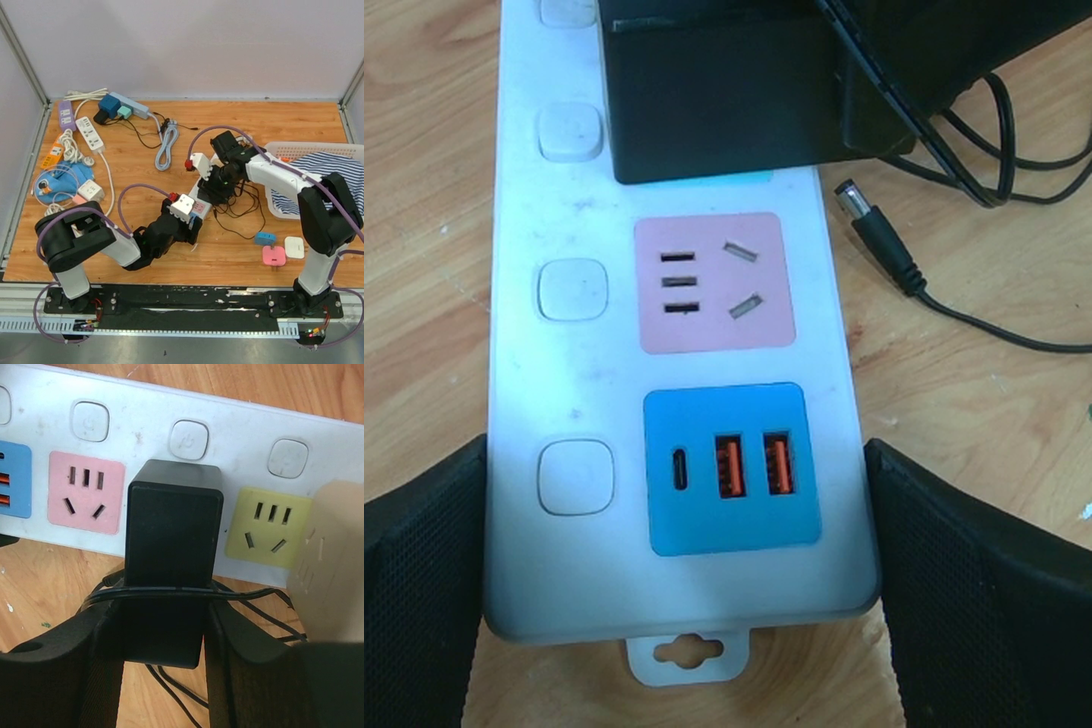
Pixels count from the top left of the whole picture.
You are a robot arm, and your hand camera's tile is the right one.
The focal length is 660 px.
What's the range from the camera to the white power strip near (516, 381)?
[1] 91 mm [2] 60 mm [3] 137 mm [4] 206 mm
[3]
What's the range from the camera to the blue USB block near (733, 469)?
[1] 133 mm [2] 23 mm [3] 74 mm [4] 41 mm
[1]
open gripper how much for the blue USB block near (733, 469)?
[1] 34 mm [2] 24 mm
[1]
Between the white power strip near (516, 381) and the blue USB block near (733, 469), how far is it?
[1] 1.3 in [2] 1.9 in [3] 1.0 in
[2]
